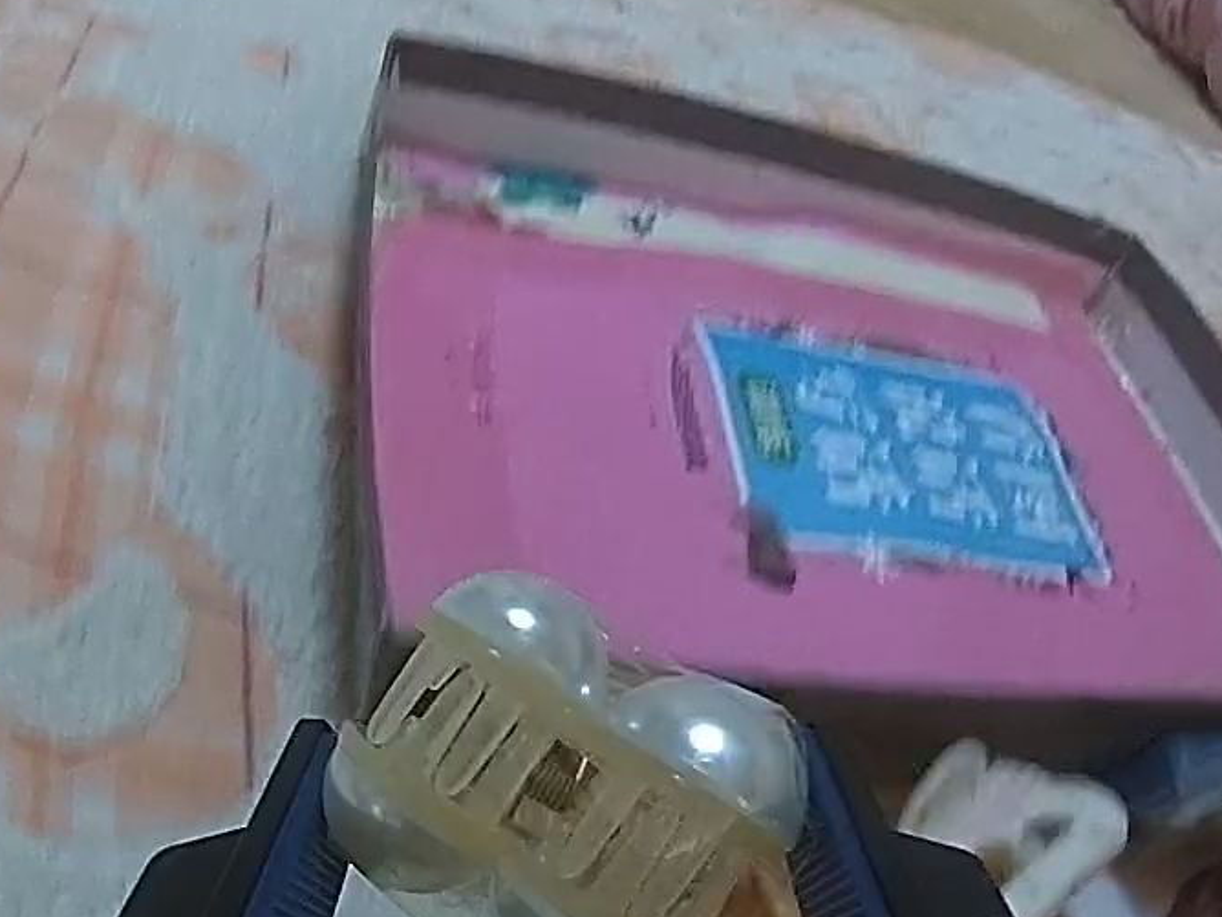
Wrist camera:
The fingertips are 60 mm off the bed.
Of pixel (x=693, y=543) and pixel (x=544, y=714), pixel (x=693, y=543) is lower.
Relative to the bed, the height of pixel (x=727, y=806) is 90 mm.
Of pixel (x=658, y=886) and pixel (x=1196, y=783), pixel (x=658, y=886) is higher.
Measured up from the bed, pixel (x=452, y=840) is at 81 mm.
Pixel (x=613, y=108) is 25 mm above the bed.
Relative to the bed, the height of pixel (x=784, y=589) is 0 mm.
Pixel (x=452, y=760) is 82 mm above the bed.
